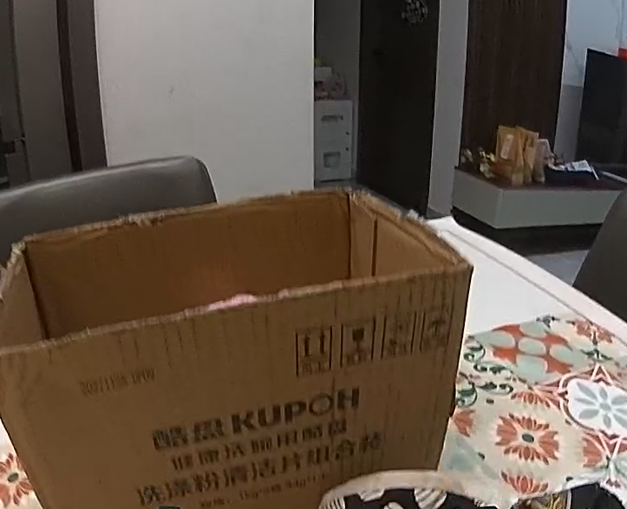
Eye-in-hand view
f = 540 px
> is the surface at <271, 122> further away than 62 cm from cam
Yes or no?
yes
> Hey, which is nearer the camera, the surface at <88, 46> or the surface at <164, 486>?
the surface at <164, 486>
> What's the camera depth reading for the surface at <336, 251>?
38.8 cm
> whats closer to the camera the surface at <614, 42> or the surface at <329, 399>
the surface at <329, 399>
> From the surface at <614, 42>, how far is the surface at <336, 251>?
326.8 cm
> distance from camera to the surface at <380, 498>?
25.0 cm
